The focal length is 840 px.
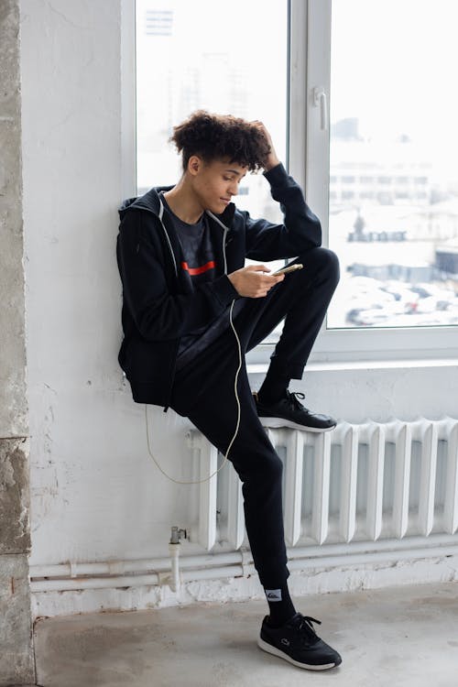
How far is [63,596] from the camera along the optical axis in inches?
97.8

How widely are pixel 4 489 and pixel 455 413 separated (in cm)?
148

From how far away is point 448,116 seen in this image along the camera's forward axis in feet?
9.11

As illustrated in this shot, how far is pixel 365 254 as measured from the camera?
109 inches

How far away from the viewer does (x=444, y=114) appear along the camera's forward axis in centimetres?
277

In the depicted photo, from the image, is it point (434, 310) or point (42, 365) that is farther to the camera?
point (434, 310)

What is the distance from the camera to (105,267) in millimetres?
2402

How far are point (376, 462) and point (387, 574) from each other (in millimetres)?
442

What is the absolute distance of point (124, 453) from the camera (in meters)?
2.50

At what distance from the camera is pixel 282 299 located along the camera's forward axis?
7.77 ft

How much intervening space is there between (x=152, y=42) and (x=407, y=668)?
1.89 meters

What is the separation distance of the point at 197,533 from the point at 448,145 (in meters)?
1.49

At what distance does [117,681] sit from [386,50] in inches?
79.6

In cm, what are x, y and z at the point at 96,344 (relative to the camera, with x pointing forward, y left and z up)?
(243, 38, 0)

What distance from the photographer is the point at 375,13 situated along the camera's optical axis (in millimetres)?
2654

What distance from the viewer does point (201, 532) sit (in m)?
2.45

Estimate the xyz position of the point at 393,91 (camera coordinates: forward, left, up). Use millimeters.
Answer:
(2707, -527, 809)

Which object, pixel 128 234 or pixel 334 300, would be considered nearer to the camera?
pixel 128 234

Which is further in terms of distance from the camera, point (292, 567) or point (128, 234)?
point (292, 567)

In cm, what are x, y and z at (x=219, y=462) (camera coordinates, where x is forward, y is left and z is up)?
(249, 3, -35)

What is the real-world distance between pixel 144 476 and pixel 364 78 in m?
1.42
